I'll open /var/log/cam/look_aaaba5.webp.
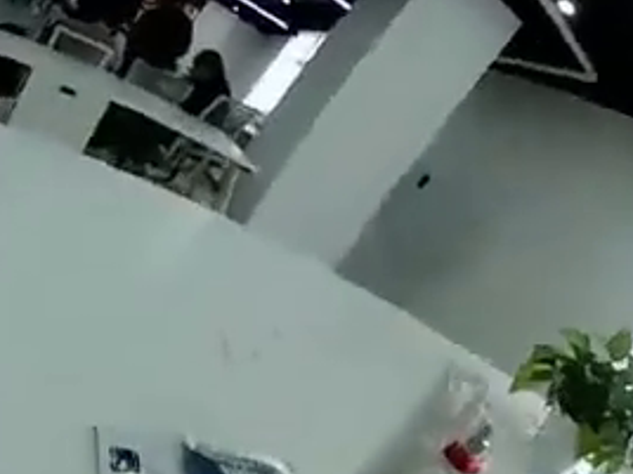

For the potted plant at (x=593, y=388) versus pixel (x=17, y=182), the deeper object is the potted plant at (x=593, y=388).
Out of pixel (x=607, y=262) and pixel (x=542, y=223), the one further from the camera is pixel (x=542, y=223).
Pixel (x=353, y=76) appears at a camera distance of two hundred sixty-eight centimetres.
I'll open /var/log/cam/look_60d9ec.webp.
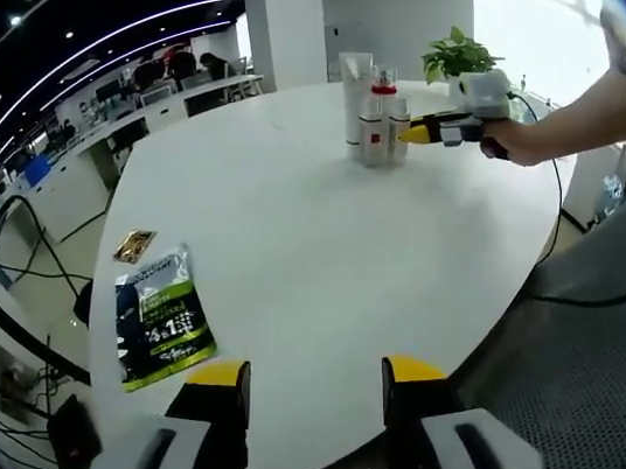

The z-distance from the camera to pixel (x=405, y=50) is two hundred eight centimetres.
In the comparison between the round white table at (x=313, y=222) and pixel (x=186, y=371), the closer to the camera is pixel (x=186, y=371).
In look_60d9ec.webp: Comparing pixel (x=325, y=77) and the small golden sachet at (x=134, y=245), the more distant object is pixel (x=325, y=77).
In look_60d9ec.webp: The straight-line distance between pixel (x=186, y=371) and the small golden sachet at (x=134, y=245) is twenty-three centimetres.
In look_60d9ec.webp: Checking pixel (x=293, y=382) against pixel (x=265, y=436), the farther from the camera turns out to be pixel (x=293, y=382).
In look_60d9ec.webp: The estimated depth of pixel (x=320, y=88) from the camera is one hundred one centimetres.
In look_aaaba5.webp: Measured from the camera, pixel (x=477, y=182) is three hundred forty-one centimetres away.
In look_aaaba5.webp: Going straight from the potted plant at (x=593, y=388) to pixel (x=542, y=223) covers two hundred fifteen centimetres.
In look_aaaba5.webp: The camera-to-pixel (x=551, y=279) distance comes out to two hundred seventy-one centimetres.
